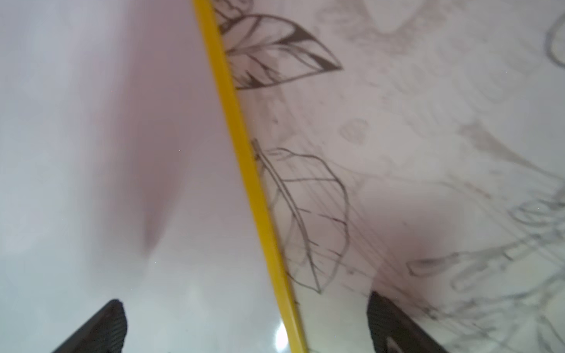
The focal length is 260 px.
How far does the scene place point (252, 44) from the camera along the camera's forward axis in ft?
0.28

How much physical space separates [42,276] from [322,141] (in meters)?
0.16

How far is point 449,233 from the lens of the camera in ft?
0.31

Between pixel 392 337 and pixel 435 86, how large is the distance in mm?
73

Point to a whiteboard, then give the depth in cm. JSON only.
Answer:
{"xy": [82, 140], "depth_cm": 10.3}

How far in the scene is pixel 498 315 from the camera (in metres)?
0.10

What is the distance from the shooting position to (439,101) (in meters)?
0.09

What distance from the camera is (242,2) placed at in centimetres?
8.3

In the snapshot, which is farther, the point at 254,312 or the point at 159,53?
the point at 254,312

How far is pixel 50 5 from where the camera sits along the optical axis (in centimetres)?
9.0

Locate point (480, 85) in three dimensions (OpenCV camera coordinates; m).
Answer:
(0.056, -0.025, 0.082)

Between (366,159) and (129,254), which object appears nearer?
(366,159)

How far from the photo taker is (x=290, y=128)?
92mm

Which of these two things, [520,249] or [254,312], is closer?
[520,249]

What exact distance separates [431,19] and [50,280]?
198 mm

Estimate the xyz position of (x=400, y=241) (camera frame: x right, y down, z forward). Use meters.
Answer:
(0.040, 0.021, 0.097)

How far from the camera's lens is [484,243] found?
94mm

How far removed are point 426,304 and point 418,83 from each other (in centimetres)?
7.1
